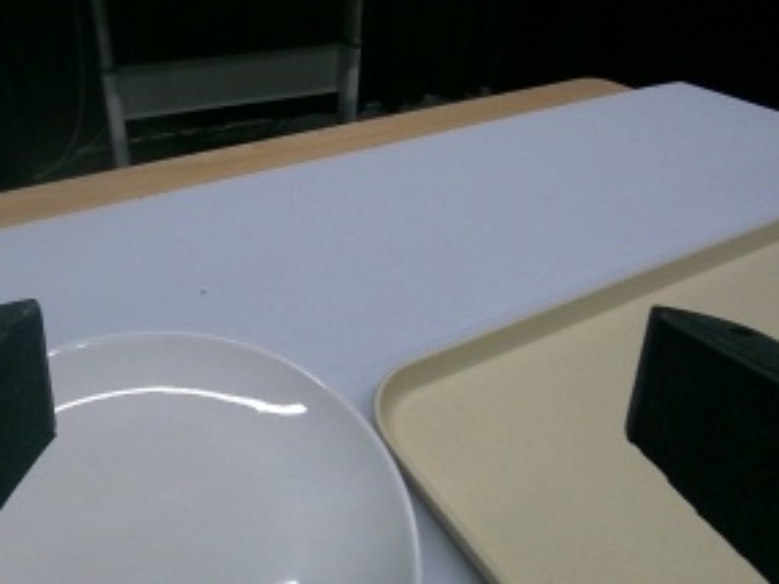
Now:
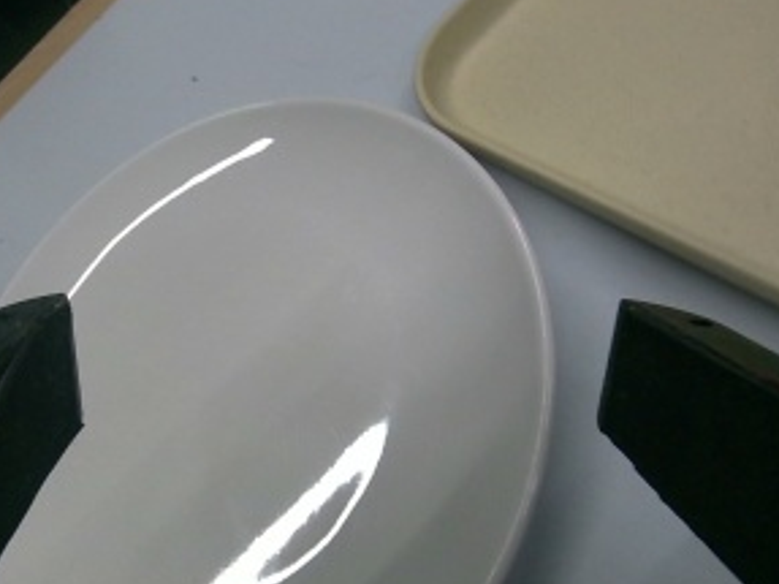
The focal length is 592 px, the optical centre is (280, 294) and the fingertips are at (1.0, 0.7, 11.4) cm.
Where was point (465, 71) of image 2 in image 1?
[409, 403]
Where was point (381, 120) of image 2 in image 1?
[342, 411]
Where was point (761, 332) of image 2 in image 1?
out of view
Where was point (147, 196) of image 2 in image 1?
[128, 379]
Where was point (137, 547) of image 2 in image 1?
out of view
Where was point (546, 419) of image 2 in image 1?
out of view
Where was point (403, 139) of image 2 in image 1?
[349, 432]
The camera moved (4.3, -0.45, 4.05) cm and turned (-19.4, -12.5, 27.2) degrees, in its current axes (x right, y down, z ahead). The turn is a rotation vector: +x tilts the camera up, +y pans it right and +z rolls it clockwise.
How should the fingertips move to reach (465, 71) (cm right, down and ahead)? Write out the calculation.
Same point in image 1: (409, 403)
Lens distortion: small
Corrected for the turn = (409, 403) rotated by (19.4, 12.5, -27.2) degrees = (543, 97)
Disparity in x = 543 - 465 = 78 px
Pixels from centre = 543 - 280 = 263 px
Depth = (focal length · move right - pixels from centre · move ahead) / disparity = (592 · 4.3 - 263 · 4.05) / 78 = (2545.6 - 1065.15) / 78 = 1480.45 / 78 = 19.0 cm
Right of the camera = (x - centre x) · depth / focal length = (465 - 280) · 19.0 / 592 = 5.9 cm
Down from the camera = (y - centre y) · depth / focal length = (71 - 294) · 19.0 / 592 = -7.2 cm
From the fingertips = (right, down, depth) - fingertips = (5.9, -7.2, 19.0) - (1.0, 0.7, 11.4) = (4.9, -7.9, 7.6) cm
Between the fingers? no
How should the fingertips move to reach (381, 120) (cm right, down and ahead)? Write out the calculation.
Same point in image 1: (342, 411)
Lens distortion: small
Corrected for the turn = (342, 411) rotated by (19.4, 12.5, -27.2) degrees = (476, 140)
Disparity in x = 476 - 381 = 95 px
Pixels from centre = 476 - 280 = 196 px
Depth = (focal length · move right - pixels from centre · move ahead) / disparity = (592 · 4.3 - 196 · 4.05) / 95 = (2545.6 - 793.8) / 95 = 1751.8 / 95 = 18.4 cm
Right of the camera = (x - centre x) · depth / focal length = (381 - 280) · 18.4 / 592 = 3.1 cm
Down from the camera = (y - centre y) · depth / focal length = (120 - 294) · 18.4 / 592 = -5.4 cm
From the fingertips = (right, down, depth) - fingertips = (3.1, -5.4, 18.4) - (1.0, 0.7, 11.4) = (2.1, -6.1, 7.0) cm
Between the fingers? no
